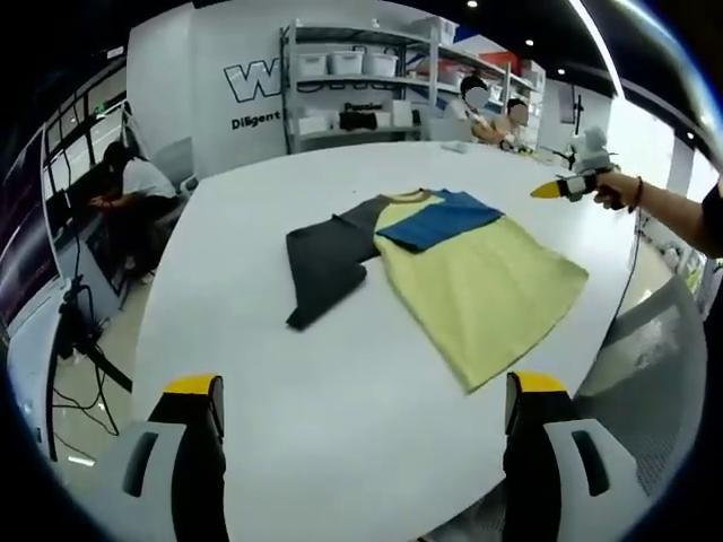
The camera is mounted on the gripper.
A straight line from pixel x=456, y=335 to the yellow T-shirt at x=476, y=282 would be 10.0 cm long.
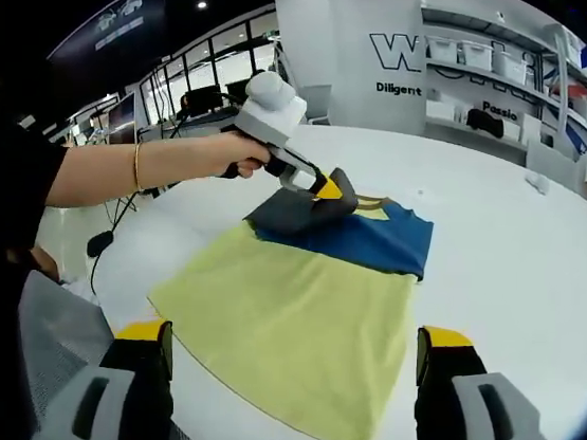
A straight line from pixel x=386, y=326 to the yellow shirt at x=286, y=310 would be 12.7 cm long.
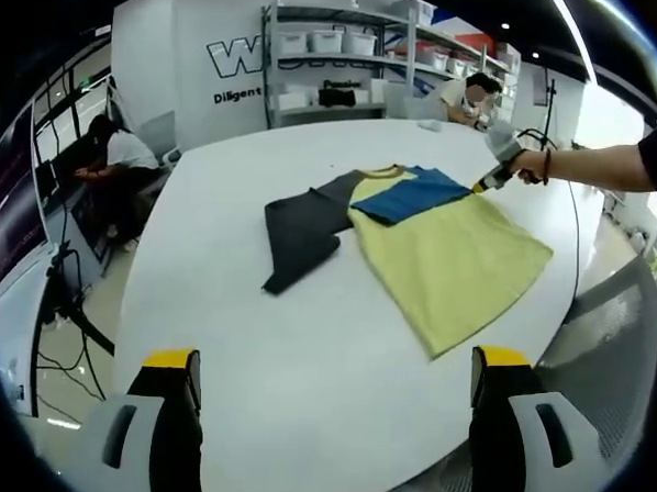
A straight line from pixel x=326, y=435 to pixel x=155, y=372 would be 15.8 cm long.
